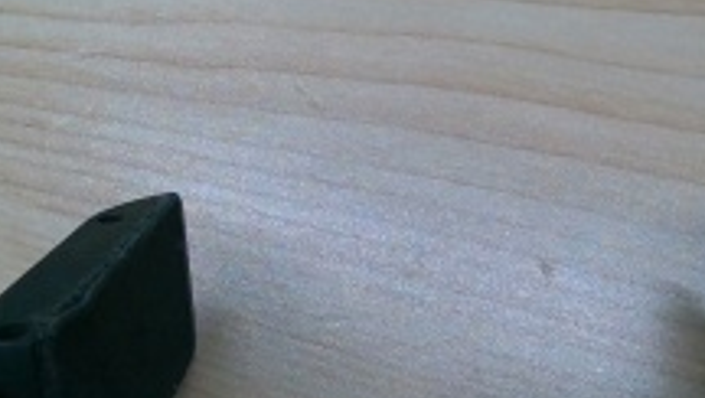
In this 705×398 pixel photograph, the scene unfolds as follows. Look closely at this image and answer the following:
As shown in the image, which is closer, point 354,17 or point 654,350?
point 654,350

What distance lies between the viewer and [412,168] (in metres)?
0.115

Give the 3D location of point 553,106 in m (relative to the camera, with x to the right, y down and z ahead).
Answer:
(0.034, -0.016, 0.119)

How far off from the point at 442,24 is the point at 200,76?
0.044 metres

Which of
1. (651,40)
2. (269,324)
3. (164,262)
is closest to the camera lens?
(164,262)

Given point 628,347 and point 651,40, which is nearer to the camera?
point 628,347

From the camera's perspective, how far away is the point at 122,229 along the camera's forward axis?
0.079m

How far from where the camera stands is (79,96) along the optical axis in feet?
0.412

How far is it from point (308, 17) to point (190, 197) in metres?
0.041

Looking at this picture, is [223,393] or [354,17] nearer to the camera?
[223,393]

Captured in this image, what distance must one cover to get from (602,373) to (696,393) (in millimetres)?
13

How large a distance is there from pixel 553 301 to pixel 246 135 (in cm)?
5.6

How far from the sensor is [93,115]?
0.123m

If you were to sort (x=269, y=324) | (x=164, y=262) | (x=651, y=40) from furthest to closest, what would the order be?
1. (x=651, y=40)
2. (x=269, y=324)
3. (x=164, y=262)

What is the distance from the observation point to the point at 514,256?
0.106 meters

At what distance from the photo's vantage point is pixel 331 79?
12.4 centimetres

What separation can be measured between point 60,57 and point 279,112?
0.136 ft

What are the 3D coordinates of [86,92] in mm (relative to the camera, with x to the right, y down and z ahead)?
(-45, -18, 126)

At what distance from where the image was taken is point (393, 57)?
0.414 ft

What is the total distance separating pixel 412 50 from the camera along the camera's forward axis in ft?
0.416

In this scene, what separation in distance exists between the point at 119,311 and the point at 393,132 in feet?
0.195

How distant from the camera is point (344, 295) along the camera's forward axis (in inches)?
4.13

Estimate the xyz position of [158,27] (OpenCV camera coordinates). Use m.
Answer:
(-0.035, -0.031, 0.132)
